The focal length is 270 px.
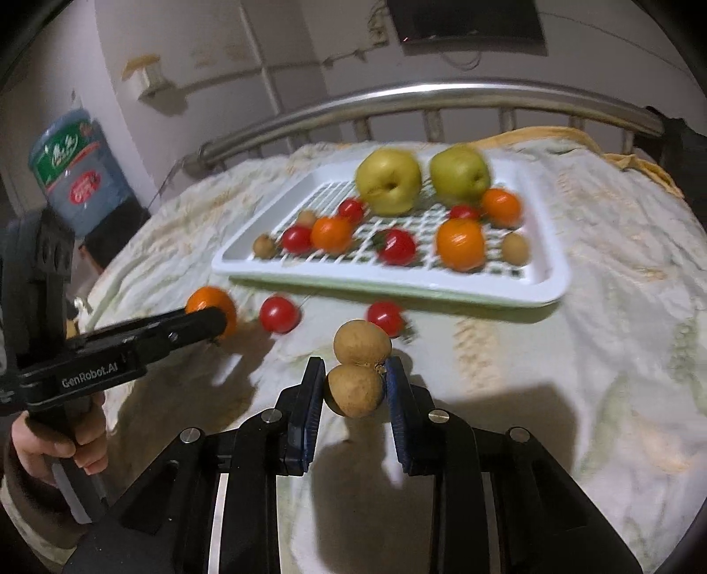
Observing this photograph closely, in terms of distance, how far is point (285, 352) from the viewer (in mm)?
190

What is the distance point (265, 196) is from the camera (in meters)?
0.433

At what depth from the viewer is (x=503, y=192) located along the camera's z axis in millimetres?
201

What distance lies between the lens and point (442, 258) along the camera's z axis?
0.620 ft

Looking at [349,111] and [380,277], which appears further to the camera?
[349,111]

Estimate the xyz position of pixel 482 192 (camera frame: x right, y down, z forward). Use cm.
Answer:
(12.2, -9.5, 21.8)

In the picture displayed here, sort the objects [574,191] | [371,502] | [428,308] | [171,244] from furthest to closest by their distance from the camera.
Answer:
[171,244]
[574,191]
[428,308]
[371,502]

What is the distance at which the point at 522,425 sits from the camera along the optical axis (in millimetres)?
112

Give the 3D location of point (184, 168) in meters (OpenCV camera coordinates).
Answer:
(-0.499, -0.379, 0.638)

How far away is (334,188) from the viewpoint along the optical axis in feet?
1.216

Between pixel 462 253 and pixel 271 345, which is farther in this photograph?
pixel 271 345

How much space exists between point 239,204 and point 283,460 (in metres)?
0.463

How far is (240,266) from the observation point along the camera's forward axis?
0.753 feet

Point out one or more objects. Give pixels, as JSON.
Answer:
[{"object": "water bottle", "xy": [71, 172]}]

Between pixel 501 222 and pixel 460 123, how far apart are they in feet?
4.233

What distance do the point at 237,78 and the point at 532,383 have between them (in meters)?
1.177

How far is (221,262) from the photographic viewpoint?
0.250 m

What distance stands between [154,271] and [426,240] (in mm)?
405
